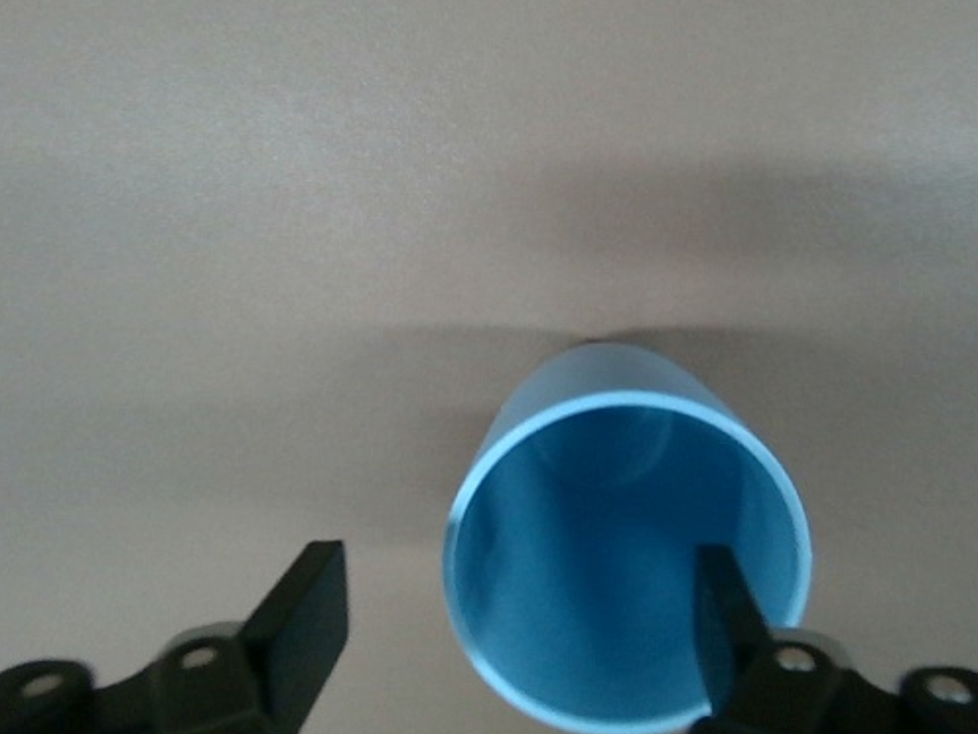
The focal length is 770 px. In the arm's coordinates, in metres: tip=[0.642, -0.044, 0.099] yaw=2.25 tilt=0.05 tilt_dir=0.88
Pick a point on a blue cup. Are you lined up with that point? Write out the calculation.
Blue cup: at (614, 464)
Going straight down, the gripper lands at: (525, 534)
Offset right in the image ≈ 0.028 m
Offset up in the image ≈ 0.001 m
Image right, in the arm's axes = (cos(yaw), sin(yaw)) = (cos(2.25), sin(2.25)) = (-0.628, 0.778)
Image up, in the arm's axes = (-sin(yaw), cos(yaw)) = (-0.778, -0.628)
Move = offset right × image right + offset up × image up = 0.028 × (-0.628, 0.778) + 0.001 × (-0.778, -0.628) = (-0.018, 0.021) m
Target = tip + move = (0.642, -0.044) + (-0.018, 0.021) = (0.624, -0.023) m
Length of the move = √((-0.018)² + 0.021²) = 0.028 m
Lined up (within 0.02 m)? 0.028 ≥ 0.02, so no
